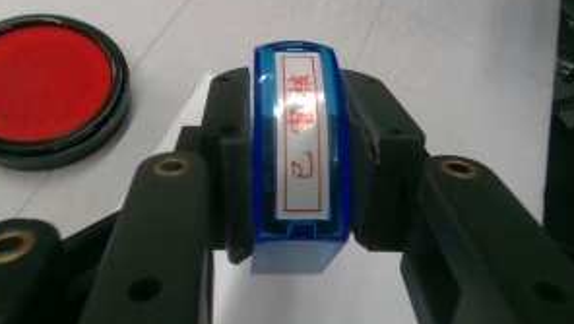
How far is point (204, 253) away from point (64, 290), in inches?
1 inch.
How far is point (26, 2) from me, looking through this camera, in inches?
7 inches.
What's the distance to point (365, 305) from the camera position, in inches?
7 inches.
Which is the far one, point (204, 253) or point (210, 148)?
Point (210, 148).
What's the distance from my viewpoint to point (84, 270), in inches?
3 inches.
